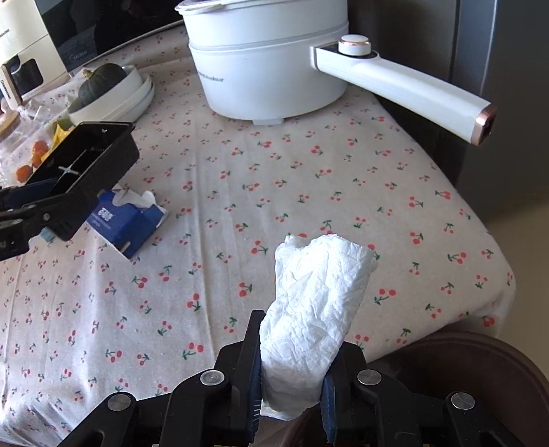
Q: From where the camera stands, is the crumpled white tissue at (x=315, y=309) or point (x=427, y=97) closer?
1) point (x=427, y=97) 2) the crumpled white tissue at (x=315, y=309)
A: 2) the crumpled white tissue at (x=315, y=309)
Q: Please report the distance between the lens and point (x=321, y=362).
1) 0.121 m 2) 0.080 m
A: 2) 0.080 m
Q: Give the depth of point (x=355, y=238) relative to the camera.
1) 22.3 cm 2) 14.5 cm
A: 1) 22.3 cm
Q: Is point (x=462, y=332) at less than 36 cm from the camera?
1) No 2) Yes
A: 2) Yes
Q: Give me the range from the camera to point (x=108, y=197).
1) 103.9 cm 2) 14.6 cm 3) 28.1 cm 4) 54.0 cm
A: 3) 28.1 cm
